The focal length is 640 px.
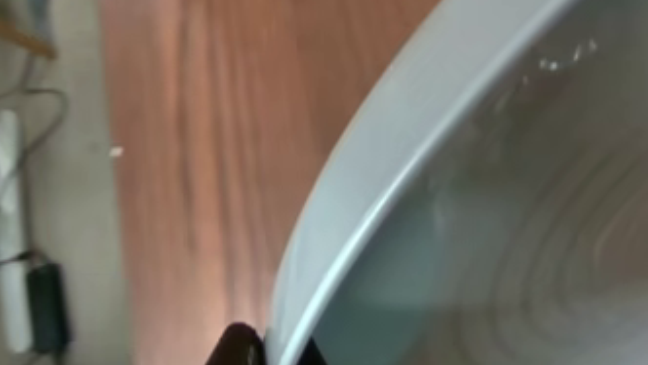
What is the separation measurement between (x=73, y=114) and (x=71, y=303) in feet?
1.573

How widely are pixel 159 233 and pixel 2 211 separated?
1471 millimetres

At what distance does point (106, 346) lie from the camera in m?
1.439

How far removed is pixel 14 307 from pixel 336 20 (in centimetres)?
151.4

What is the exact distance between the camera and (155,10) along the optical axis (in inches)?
15.99

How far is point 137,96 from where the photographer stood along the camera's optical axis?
40.3cm

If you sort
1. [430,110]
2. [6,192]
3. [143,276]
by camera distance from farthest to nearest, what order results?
1. [6,192]
2. [143,276]
3. [430,110]

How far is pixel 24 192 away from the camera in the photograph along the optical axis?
164.1cm

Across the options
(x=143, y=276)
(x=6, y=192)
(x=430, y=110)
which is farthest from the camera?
(x=6, y=192)

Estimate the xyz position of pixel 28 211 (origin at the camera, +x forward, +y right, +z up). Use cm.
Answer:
(162.1, -78.2, -7.8)

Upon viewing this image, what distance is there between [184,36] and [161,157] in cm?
7.8

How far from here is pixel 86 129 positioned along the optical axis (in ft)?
5.128

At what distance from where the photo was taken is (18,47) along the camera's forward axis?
5.723 ft

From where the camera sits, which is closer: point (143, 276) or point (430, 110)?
point (430, 110)

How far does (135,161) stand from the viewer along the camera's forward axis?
397mm

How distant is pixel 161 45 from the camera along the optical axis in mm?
400

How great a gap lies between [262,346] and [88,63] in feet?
5.432

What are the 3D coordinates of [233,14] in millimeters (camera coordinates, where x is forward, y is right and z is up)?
(378, -56, 102)

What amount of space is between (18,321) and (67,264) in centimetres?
20.0

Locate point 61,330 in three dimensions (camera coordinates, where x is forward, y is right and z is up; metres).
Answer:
(1.499, -0.631, -0.355)

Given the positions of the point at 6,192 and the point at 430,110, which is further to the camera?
the point at 6,192

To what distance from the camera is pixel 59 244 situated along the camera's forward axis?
155.6 centimetres
